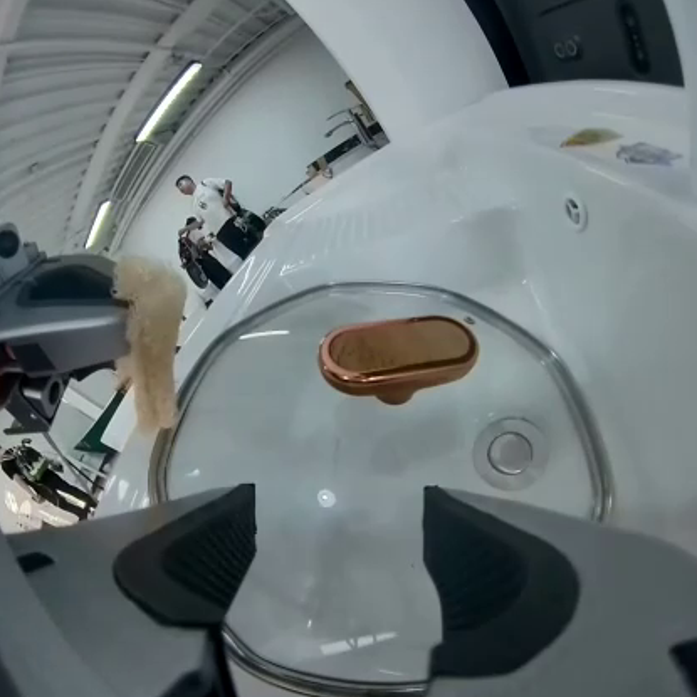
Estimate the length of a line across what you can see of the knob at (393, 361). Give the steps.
Physical size ~ 7.2 cm
Edges: (319, 369), (477, 354)
Size in pixels = sqrt((477 - 319)**2 + (369 - 354)**2) = 159 px
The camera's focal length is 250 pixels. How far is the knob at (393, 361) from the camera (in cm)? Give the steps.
Depth = focal length * physical size / size in pixels = 250 * 7.2 / 159 = 11.3 cm
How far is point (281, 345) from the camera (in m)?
0.243
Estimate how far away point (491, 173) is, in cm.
22.1
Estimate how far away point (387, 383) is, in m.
0.107
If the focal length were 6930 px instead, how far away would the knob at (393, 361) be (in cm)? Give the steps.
Depth = focal length * physical size / size in pixels = 6930 * 7.2 / 159 = 313.8 cm
